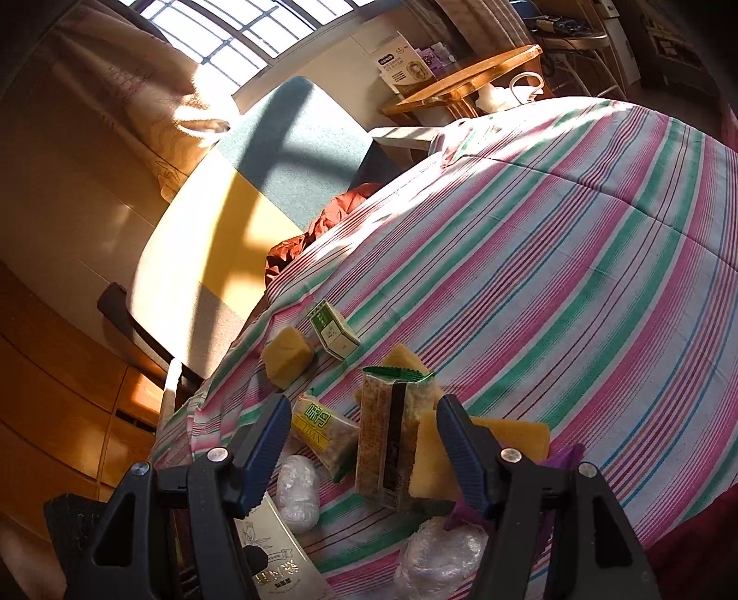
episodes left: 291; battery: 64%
Estimate how far from the lens the green-edged cracker packet at <392, 429> is. Roughly is fine. Don't use digits. -> Seventeen centimetres
How far into the scene is the spot at <504, 194>, counting from the camera? Roughly is fine. Don't use digits. -> Twenty-eight centimetres
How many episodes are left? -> 291 episodes
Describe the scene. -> A black two-fingered gripper is over a bed or table covered in a pink, green, blue and white striped cloth, with packets, small boxes, yellow blocks and plastic-wrapped items on it. Behind it are a chair with teal and yellow panels, a curtain and a barred window letting in sunlight. Wooden furniture stands at the left and a small wooden table at the top right.
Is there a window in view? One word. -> Yes
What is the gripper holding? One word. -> Nothing
How far are the spot at <504, 194> and the green-edged cracker packet at <392, 429> from each other? Roughly is fine. Don't use digits. -> Twenty-eight centimetres
